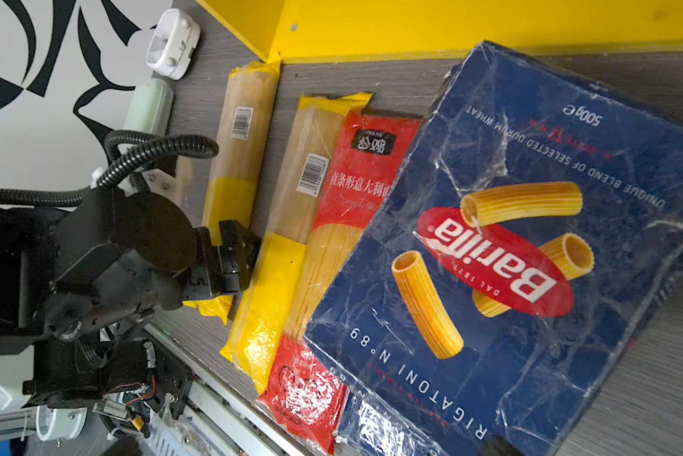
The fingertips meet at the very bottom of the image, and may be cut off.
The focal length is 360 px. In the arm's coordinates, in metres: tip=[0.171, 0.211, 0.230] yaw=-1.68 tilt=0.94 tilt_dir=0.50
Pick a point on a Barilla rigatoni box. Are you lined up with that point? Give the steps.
Barilla rigatoni box: pixel (531, 240)
Spot straight below the gripper: (457, 396)
Gap right in the image ≈ 0.046 m
Gap up in the image ≈ 0.077 m
Image right, in the arm's axes = (cos(yaw), sin(yaw)) = (cos(-1.68), sin(-1.68)) = (-0.109, -0.994)
Image up, in the arm's axes = (-sin(yaw), cos(yaw)) = (0.994, -0.109)
Move = gap right × image right + gap up × image up = 0.046 × (-0.109, -0.994) + 0.077 × (0.994, -0.109) = (0.072, -0.054) m
Goal = tip + move = (0.171, 0.211) + (0.072, -0.054) = (0.243, 0.157) m
Length of the move = √(0.072² + (-0.054)²) = 0.090 m
Lined up (within 0.02 m)? 0.090 ≥ 0.02, so no
